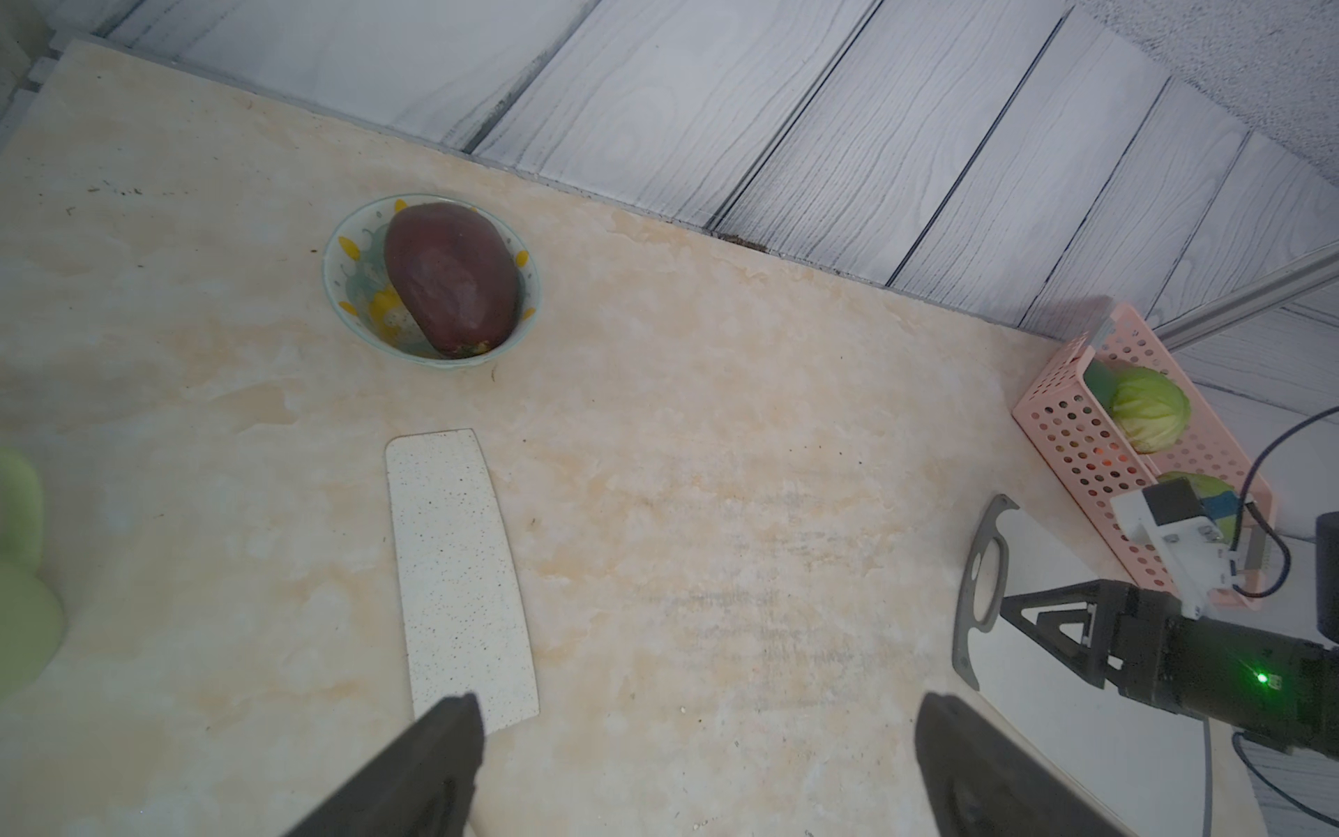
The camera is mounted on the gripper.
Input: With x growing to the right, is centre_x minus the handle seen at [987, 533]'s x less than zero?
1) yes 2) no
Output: 1
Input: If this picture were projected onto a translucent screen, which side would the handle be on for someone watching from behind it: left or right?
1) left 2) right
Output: 1
